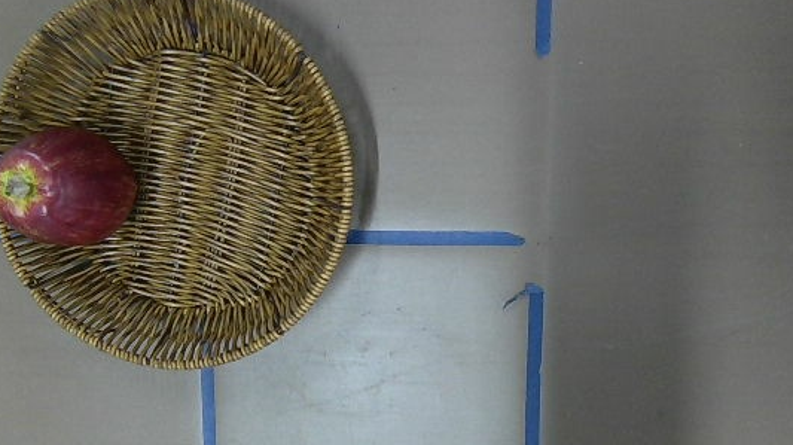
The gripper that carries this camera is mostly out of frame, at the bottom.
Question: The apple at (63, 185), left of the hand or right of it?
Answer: I'm going with left.

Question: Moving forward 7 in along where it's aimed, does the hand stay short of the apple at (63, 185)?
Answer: Yes.

